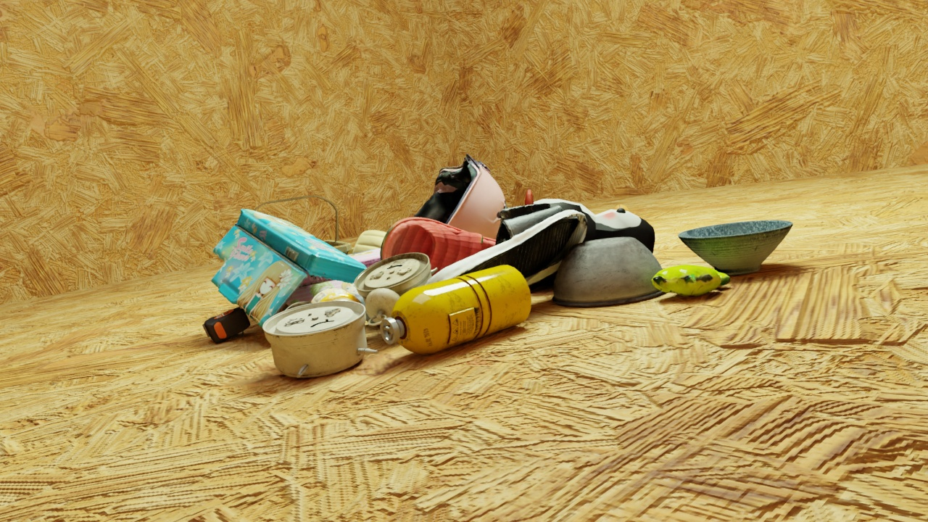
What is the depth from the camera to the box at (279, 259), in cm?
92.9
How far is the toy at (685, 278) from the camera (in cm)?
76.8
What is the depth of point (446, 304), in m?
0.658
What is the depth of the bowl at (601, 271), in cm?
83.6
